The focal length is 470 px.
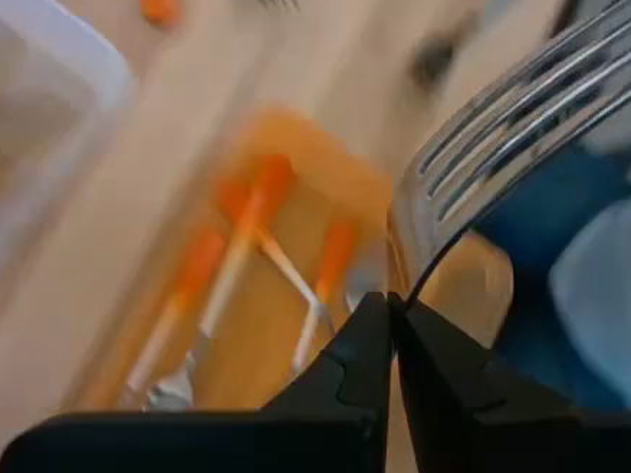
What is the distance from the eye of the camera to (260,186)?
281 mm

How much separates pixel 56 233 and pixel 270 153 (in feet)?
0.40

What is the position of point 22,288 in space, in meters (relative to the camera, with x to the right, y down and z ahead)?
(-0.147, 0.026, 0.245)

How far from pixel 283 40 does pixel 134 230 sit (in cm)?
14.3

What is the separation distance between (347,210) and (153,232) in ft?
0.39

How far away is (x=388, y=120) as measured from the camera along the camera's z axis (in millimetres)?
316

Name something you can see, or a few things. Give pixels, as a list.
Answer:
- fork (535, 107)

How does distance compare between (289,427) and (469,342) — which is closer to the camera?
(289,427)

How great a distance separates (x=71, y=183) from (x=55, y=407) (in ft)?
0.39

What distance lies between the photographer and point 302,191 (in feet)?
0.97

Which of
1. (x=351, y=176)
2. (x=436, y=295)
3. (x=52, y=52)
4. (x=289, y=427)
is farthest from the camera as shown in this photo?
(x=436, y=295)

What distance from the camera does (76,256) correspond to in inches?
9.98

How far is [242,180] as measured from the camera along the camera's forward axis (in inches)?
11.12

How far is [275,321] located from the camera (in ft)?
0.97

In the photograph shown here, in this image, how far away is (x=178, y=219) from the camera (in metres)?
0.27

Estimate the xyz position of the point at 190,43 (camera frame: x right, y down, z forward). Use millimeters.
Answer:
(-70, -109, 267)

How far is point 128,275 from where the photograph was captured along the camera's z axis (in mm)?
263

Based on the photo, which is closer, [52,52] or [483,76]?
[52,52]
